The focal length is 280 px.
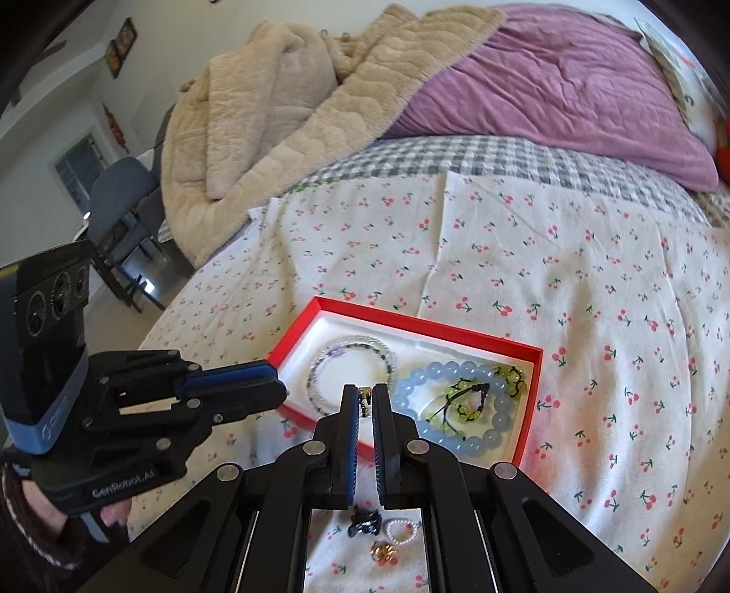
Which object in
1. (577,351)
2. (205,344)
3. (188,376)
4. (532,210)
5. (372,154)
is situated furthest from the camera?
(372,154)

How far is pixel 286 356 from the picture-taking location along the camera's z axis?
0.209 m

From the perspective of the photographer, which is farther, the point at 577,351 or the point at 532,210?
the point at 532,210

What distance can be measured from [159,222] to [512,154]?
1.347 meters

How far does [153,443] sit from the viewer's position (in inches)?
3.17

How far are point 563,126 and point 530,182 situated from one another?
0.251 metres

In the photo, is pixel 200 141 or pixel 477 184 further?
pixel 200 141

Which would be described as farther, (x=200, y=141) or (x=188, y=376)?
(x=200, y=141)

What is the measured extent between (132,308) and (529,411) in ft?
7.115

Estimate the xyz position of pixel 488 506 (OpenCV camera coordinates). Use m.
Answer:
(0.034, 0.051, 0.060)

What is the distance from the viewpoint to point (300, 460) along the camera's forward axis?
2.84 inches

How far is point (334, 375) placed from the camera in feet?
0.652

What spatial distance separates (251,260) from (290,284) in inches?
7.15

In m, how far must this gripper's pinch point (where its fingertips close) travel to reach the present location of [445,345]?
0.078

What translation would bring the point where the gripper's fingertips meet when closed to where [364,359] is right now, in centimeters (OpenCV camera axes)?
(-0.2, -0.9, 7.1)

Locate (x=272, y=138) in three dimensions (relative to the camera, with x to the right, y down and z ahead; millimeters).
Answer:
(-248, -485, 605)

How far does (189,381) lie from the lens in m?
0.126

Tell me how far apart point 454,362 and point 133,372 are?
0.198 m

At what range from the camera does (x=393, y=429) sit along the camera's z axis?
87mm

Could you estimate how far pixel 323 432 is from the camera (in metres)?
0.091

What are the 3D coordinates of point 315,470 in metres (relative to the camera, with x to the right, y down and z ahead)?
(-0.015, 0.043, 0.073)

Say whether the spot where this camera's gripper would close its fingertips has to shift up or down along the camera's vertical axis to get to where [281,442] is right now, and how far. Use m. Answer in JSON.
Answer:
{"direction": "down", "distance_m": 0.065}

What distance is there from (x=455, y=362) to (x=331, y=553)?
0.531ft

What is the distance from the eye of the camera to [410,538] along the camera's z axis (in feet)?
0.472

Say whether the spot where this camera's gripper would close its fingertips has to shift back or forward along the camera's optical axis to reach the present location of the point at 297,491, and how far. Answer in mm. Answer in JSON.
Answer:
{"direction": "back", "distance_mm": 69}

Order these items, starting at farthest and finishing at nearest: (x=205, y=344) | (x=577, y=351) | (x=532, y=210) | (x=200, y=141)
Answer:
1. (x=200, y=141)
2. (x=205, y=344)
3. (x=532, y=210)
4. (x=577, y=351)

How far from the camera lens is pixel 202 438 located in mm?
101
